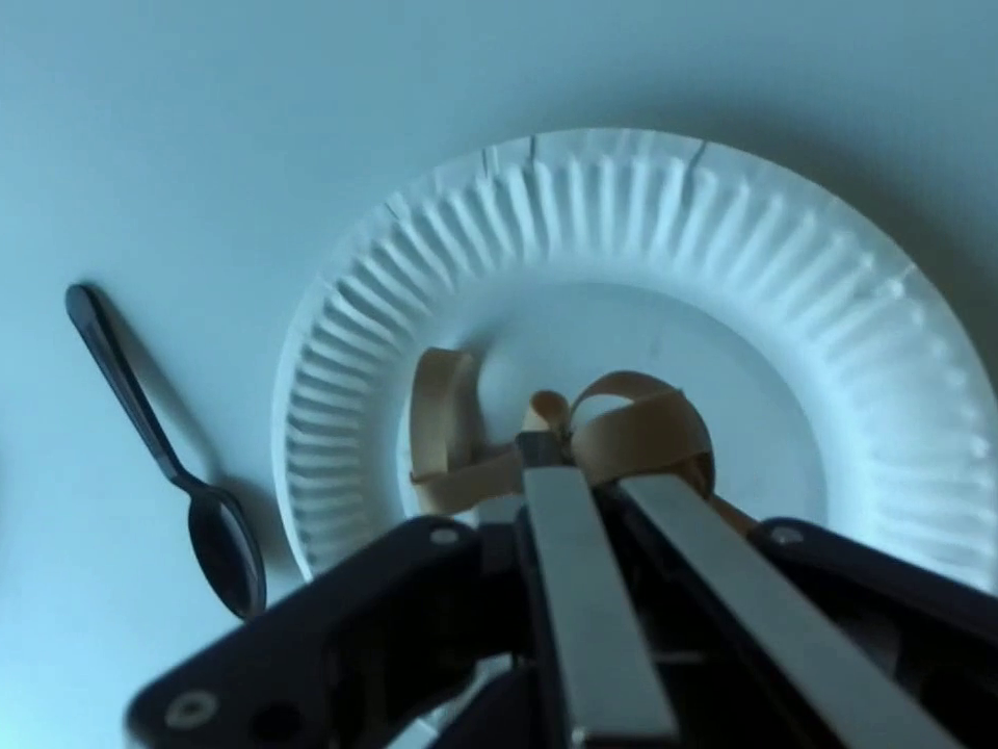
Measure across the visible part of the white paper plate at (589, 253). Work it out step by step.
Actual size ≈ 20.6 cm
Edges: (284, 349), (981, 366)
Size in pixels = √((981 − 284)² + (366 − 349)²) = 697 px
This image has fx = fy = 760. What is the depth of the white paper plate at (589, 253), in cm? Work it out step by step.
Depth = focal length × actual size ÷ size in pixels = 760 × 20.6 ÷ 697 = 22.5 cm
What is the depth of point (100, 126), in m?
0.300
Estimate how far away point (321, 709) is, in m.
0.082
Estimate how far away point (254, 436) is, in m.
0.310
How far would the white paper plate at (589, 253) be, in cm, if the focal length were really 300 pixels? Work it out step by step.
Depth = focal length × actual size ÷ size in pixels = 300 × 20.6 ÷ 697 = 8.9 cm
